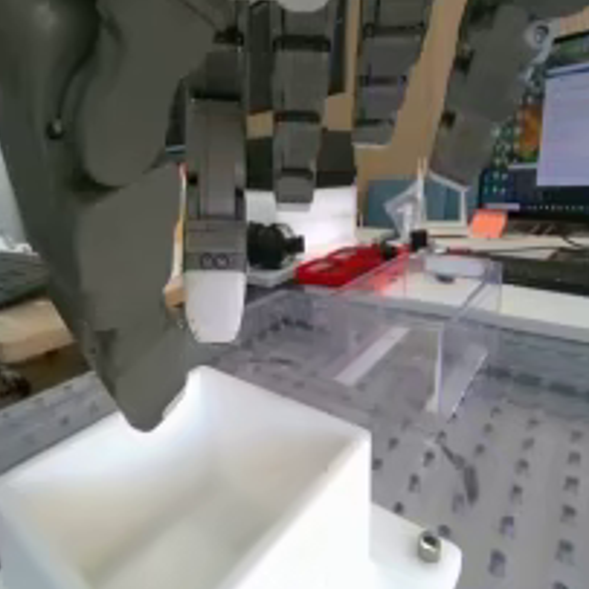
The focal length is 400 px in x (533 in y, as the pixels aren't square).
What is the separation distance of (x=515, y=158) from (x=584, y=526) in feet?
3.13

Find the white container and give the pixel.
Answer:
(282,500)

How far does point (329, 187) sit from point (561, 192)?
657 millimetres

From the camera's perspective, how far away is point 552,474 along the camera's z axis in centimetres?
24.3

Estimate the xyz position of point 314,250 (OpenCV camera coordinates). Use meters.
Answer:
(0.062, -0.102, 1.236)

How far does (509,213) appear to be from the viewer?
101.3 centimetres

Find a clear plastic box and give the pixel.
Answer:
(427, 323)

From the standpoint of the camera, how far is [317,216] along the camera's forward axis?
1.31 m

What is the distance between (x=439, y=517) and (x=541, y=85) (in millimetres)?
1014

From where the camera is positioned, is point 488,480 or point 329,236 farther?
point 329,236

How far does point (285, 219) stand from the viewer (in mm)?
1214

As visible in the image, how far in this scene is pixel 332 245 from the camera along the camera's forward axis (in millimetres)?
1346

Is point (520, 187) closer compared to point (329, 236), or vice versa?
point (520, 187)

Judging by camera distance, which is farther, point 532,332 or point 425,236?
point 425,236

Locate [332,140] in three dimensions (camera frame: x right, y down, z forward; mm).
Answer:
(126, -391, 1334)

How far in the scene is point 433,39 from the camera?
270.2 centimetres

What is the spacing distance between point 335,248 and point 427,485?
1095mm

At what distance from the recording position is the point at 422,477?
0.821ft

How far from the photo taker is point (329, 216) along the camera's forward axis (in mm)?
1350
